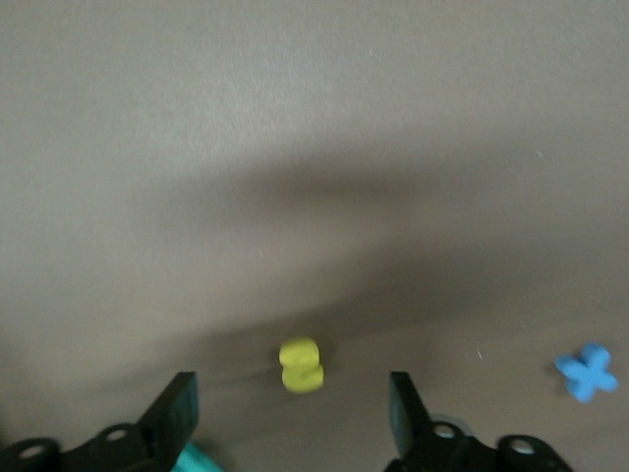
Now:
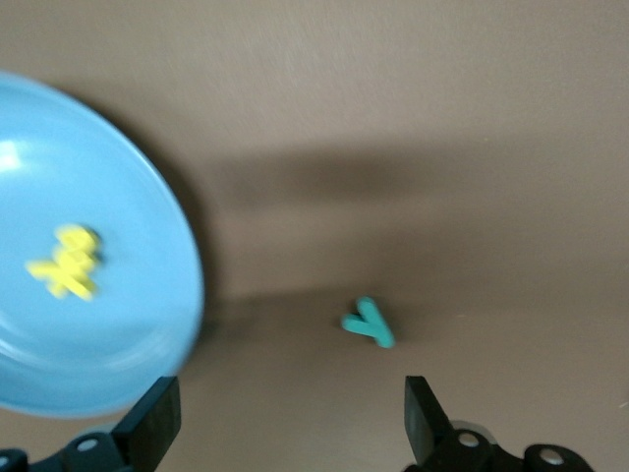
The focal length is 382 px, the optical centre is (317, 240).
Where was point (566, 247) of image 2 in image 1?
[391, 349]
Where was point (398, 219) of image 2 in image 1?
[192, 356]
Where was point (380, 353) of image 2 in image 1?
out of view
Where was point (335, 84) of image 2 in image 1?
[74, 229]
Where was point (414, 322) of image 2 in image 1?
[247, 459]
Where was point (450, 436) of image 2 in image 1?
on the gripper
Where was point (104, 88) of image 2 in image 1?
out of view
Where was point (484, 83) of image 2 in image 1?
[238, 198]
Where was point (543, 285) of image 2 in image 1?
[380, 394]
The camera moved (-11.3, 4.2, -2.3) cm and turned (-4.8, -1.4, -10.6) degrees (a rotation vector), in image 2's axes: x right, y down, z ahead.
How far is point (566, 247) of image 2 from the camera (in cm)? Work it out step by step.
Same point in image 1: (391, 349)
Lens distortion: small
Without the rotation = (391, 349) rotated by (4.8, 1.4, 10.6) degrees = (381, 328)
Parallax in x = 381 − 566 = -185 px
Pixels from centre = 381 − 317 = 64 px
Depth = (focal length × move right − pixels from centre × move ahead) / parallax = (382 × (-11.3) − 64 × (-2.3)) / (-185) = (-4316.6 − (-147.2)) / (-185) = -4169.4 / (-185) = 22.5 cm
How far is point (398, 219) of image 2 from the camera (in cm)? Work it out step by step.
Same point in image 1: (192, 356)
Lens distortion: small
Without the rotation = (192, 356) rotated by (4.8, 1.4, 10.6) degrees = (189, 298)
Parallax in x = 189 − 398 = -209 px
Pixels from centre = 189 − 317 = -128 px
Depth = (focal length × move right − pixels from centre × move ahead) / parallax = (382 × (-11.3) − (-128) × (-2.3)) / (-209) = (-4316.6 − 294.4) / (-209) = -4611 / (-209) = 22.1 cm
